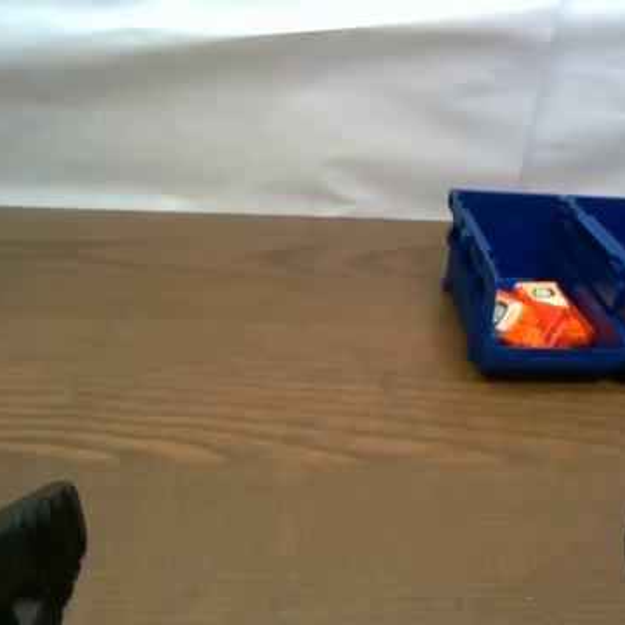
Which way is the tray near (x=469, y=285) from the fingertips, left or right, and how far? [mm]
Answer:
right: 70
By how much should the gripper move forward to bring its tips level with the tray near (x=469, y=285)? [mm]
Answer:
303
